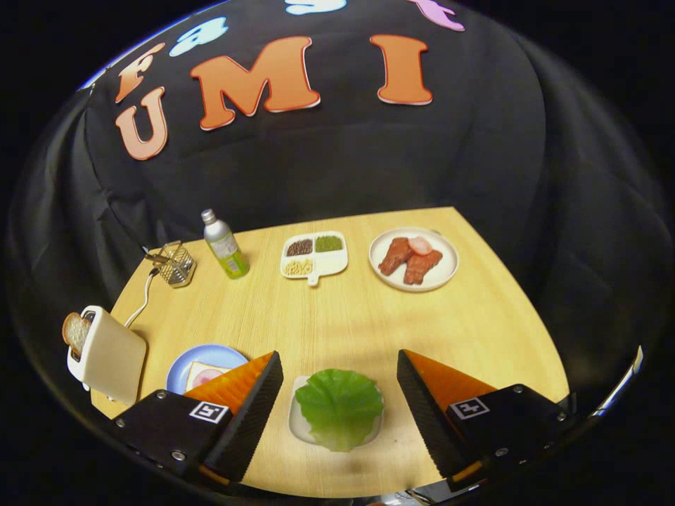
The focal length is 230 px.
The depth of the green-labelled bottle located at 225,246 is 0.467 meters.
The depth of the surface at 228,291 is 0.498 meters.
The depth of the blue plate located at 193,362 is 0.309 meters.
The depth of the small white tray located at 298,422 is 0.240 meters.
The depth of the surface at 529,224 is 0.678 meters.
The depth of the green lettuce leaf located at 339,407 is 0.239 meters.
